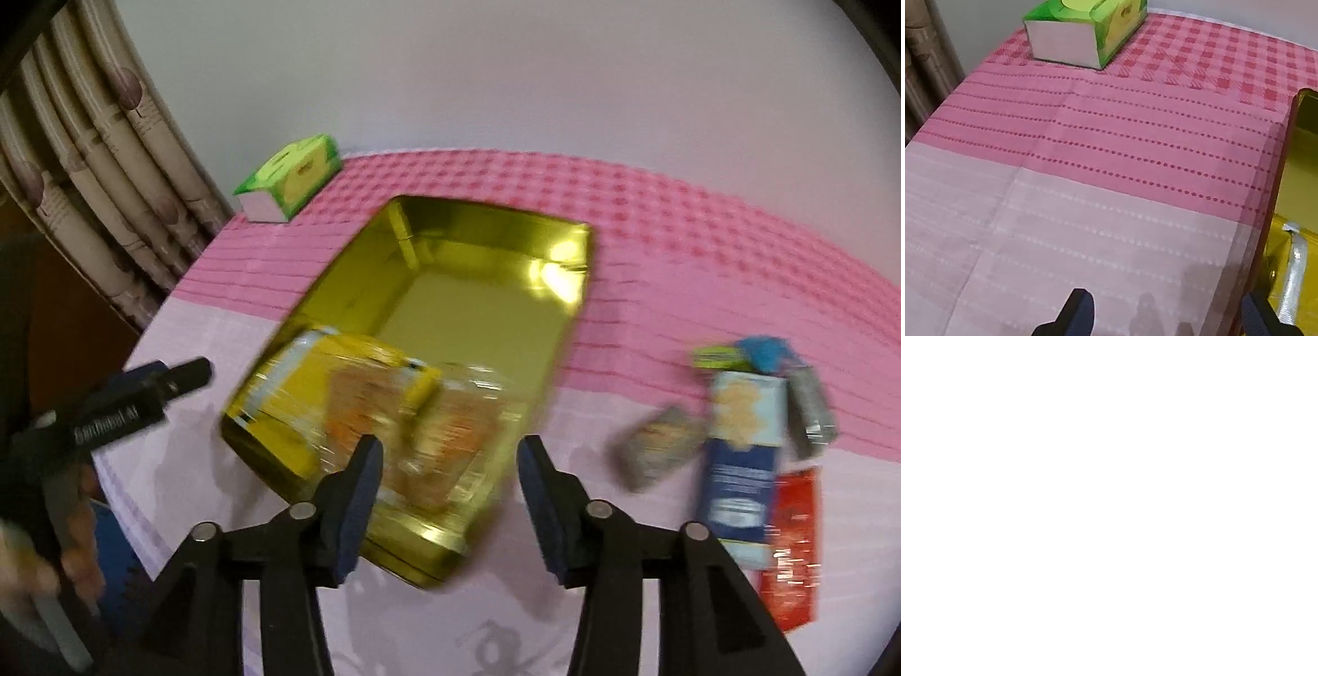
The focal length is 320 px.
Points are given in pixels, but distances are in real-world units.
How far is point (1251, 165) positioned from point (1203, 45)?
0.182m

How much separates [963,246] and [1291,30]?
446 millimetres

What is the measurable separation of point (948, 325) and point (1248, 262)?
21.8 cm

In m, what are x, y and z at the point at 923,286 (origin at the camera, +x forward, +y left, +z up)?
(0.203, 0.151, -0.084)

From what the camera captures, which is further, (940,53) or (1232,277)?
(940,53)

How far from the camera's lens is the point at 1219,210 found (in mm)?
217

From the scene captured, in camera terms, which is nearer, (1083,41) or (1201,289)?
(1201,289)

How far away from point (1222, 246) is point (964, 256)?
0.190m

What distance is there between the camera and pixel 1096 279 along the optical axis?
0.196 metres

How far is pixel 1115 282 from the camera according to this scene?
194 mm

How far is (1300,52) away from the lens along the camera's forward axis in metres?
0.342

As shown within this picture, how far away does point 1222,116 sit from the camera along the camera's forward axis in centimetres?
27.4

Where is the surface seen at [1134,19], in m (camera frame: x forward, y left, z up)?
(0.358, -0.022, 0.182)

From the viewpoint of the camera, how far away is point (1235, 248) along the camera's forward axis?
7.79 inches

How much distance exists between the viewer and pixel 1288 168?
0.230 metres

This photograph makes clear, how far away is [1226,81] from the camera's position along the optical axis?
0.303 meters

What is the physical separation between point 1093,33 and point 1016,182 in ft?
0.533

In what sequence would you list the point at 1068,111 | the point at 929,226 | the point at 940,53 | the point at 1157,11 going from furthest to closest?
the point at 940,53, the point at 1157,11, the point at 1068,111, the point at 929,226

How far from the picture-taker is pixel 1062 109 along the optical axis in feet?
0.973

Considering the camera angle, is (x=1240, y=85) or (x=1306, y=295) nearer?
(x=1306, y=295)

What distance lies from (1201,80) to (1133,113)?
0.278 ft

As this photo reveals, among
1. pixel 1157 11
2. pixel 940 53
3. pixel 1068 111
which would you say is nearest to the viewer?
pixel 1068 111

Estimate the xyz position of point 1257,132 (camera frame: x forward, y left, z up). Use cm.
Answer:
(25.9, -12.8, 3.4)
